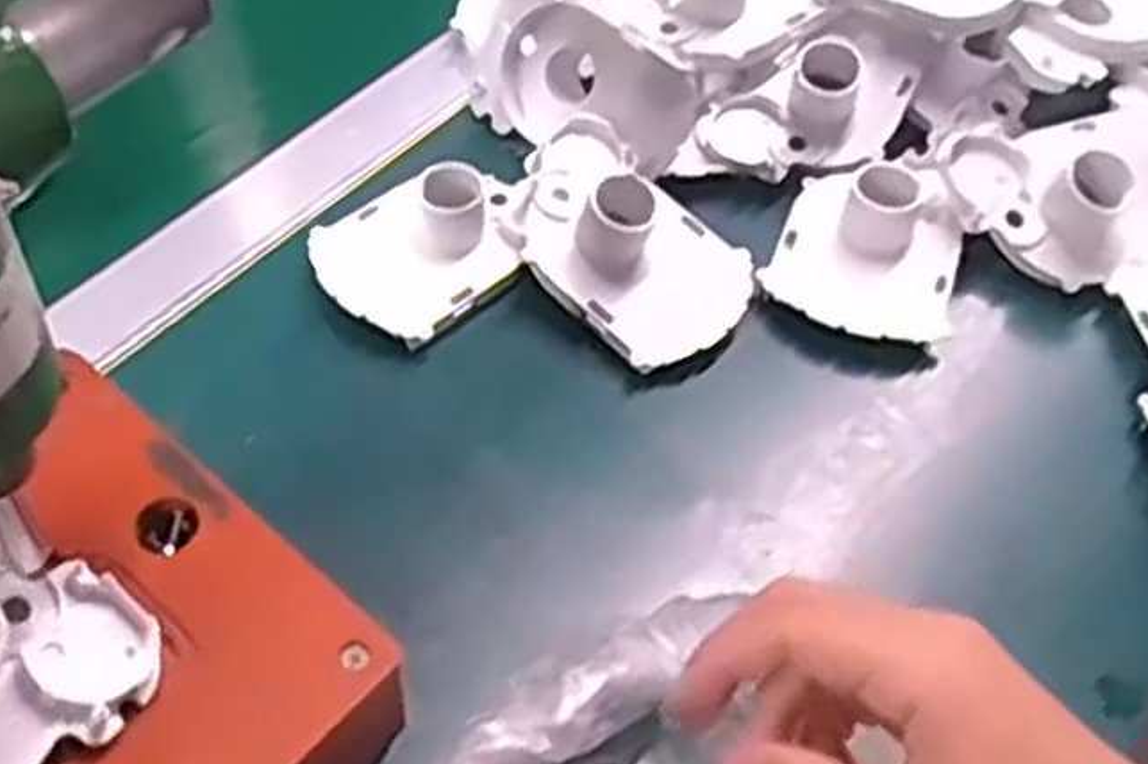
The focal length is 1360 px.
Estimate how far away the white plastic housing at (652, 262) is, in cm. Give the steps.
Edge pixels: (527, 158), (726, 339)
Physical size: about 10.4 cm
Size in pixels = sqrt((726 - 527)^2 + (339 - 158)^2) = 269 px
Distance from the camera = focal length * physical size / size in pixels = 1360 * 10.4 / 269 = 52.6 cm
